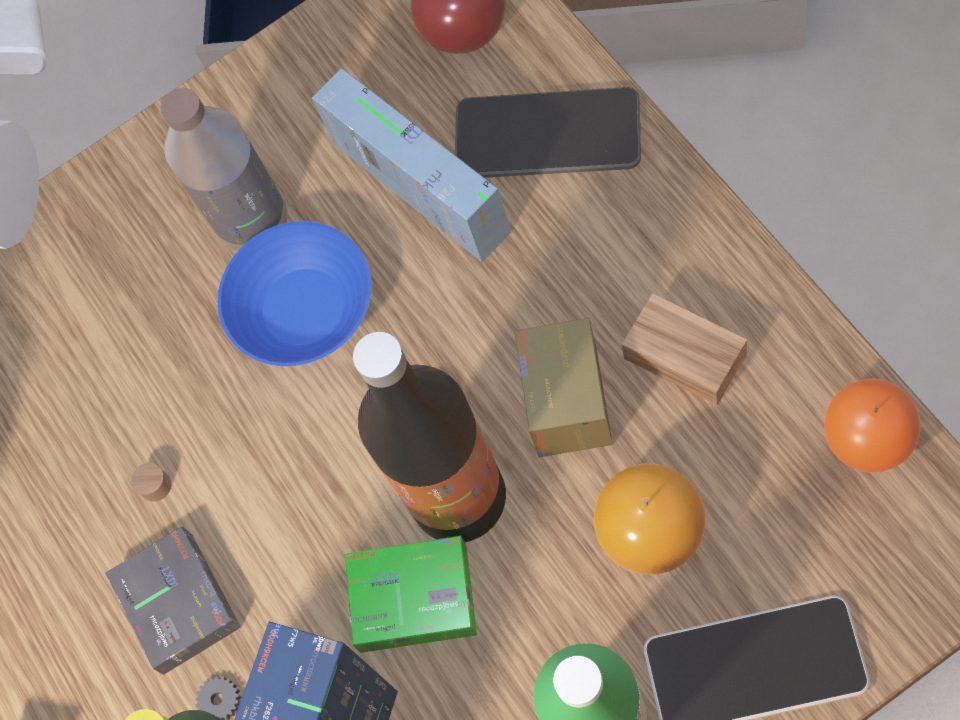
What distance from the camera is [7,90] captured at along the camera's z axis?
8.454ft

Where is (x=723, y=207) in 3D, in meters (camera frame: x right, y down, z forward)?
(0.198, -0.124, 1.329)

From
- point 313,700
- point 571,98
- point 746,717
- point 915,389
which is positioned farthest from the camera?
point 915,389

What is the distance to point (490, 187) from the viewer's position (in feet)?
4.189

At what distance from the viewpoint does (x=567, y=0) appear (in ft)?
7.856

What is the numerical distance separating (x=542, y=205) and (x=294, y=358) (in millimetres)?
240

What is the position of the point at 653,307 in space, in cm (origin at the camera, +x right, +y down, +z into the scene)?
(13.5, -4.1, 127.3)

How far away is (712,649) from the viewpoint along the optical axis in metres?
1.192

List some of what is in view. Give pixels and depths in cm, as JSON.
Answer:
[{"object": "bottle", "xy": [587, 686], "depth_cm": 102.2}, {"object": "bowl", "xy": [294, 293], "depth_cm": 135.5}]

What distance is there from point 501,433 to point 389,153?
24.0 cm

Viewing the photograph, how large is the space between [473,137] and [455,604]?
40.4 cm

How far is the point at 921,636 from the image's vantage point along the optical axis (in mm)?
1181

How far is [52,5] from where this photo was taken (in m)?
2.624

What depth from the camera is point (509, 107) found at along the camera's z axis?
1.383m

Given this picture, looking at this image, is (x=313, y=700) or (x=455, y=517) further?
(x=455, y=517)

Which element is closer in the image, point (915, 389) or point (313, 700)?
point (313, 700)

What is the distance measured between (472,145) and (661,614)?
1.399ft

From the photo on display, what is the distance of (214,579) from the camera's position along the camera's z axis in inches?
50.03
